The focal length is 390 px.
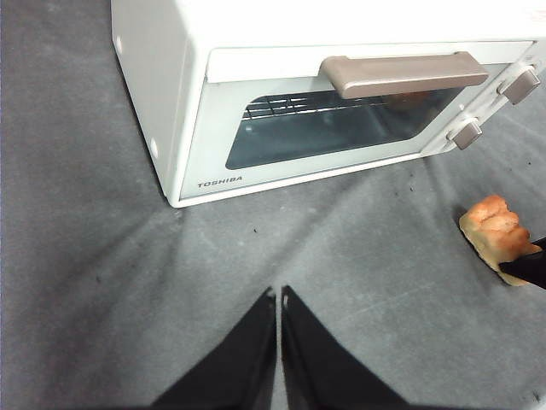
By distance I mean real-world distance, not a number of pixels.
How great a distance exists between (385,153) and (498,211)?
152 mm

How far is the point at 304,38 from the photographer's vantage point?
0.723 ft

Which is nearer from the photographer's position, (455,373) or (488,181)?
(455,373)

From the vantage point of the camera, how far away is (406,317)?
0.39m

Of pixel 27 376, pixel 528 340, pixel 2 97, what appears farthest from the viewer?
pixel 528 340

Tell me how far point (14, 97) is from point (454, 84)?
15.57 inches

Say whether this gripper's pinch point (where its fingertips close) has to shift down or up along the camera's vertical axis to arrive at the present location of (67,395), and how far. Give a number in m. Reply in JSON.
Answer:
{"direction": "down", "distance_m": 0.104}

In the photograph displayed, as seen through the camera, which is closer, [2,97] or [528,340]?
[2,97]

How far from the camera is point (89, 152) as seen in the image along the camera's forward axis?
37.3 centimetres

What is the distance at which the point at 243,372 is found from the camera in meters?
0.08

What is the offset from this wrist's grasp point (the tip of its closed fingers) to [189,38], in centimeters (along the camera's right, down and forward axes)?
(-4.7, -11.6, 7.7)

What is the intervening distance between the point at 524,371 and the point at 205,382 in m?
0.45

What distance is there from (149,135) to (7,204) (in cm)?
13.0

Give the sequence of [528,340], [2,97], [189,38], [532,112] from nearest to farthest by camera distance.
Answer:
1. [189,38]
2. [2,97]
3. [528,340]
4. [532,112]

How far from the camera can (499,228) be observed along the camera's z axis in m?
0.44

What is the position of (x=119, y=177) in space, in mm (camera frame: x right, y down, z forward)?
(-153, -27, 370)

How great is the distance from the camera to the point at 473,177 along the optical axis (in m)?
0.54

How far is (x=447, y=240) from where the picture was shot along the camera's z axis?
1.521 feet

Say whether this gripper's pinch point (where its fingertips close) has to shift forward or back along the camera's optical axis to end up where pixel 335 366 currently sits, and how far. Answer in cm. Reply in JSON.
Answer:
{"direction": "back", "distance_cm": 4.8}

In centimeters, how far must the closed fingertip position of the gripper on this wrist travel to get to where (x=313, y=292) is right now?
25.7

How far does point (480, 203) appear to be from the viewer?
1.518ft

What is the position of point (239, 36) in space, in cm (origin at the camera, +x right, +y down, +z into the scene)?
(-2.1, -8.8, 20.2)

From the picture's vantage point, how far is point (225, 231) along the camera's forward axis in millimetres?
376

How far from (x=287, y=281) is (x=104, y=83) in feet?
0.94

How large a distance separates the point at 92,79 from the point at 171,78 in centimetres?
22.7

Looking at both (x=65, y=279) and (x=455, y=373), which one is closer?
(x=65, y=279)

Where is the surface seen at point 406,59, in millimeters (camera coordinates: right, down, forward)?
(86, -100, 265)
